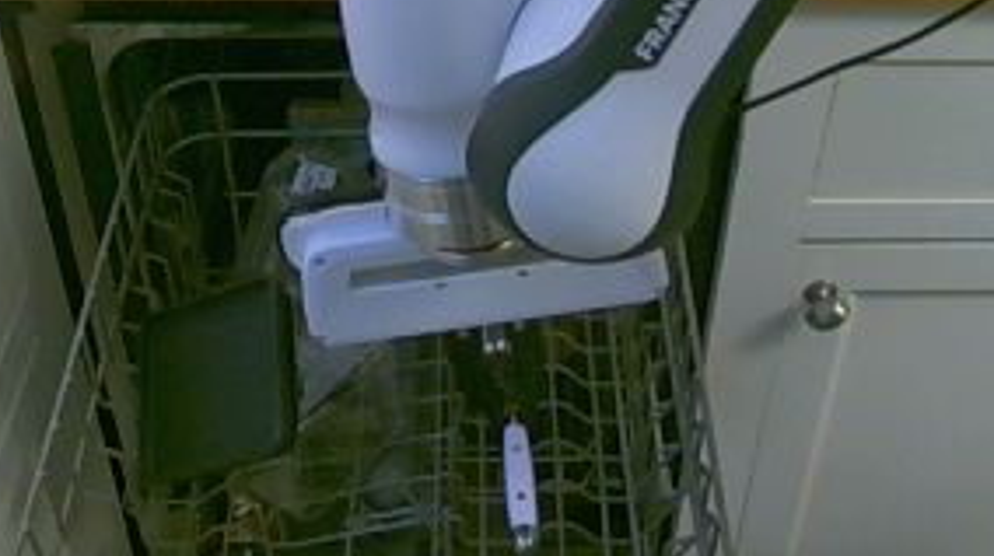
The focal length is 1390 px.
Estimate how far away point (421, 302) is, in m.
0.758
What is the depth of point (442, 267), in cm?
74.8
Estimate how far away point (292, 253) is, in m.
0.756
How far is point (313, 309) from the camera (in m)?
0.759
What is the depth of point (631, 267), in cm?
74.7
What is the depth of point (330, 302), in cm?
75.7
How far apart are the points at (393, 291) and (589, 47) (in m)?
0.257
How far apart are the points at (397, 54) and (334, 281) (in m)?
0.162
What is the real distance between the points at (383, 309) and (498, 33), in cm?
19.0
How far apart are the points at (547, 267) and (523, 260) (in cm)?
1.4
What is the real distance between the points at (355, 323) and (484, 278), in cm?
7.7
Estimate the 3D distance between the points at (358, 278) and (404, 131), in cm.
11.4
